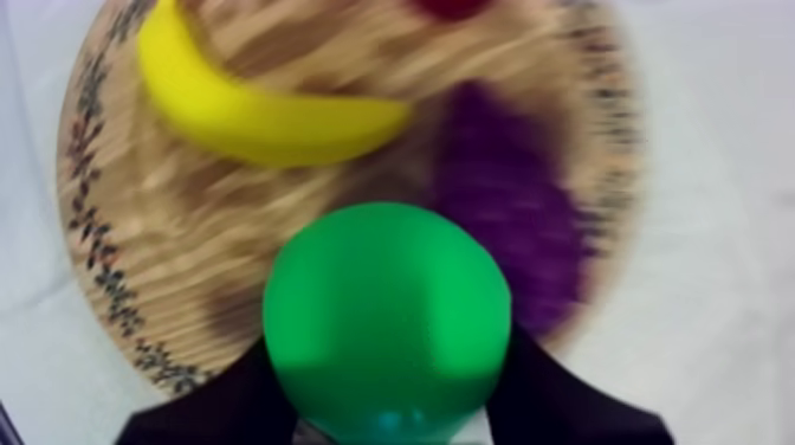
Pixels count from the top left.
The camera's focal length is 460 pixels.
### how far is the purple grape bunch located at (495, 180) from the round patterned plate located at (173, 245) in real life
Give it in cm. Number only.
14.9

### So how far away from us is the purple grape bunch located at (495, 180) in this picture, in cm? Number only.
16.9

